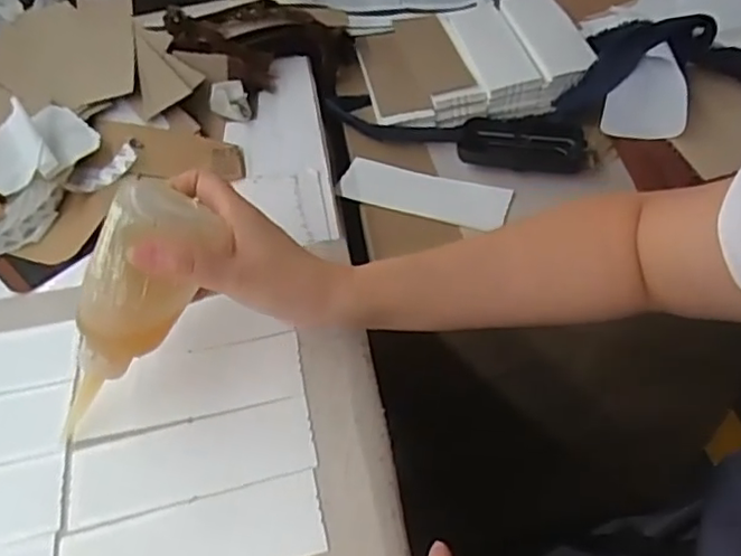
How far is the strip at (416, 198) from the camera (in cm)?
60.4
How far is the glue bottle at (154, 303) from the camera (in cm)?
40.4
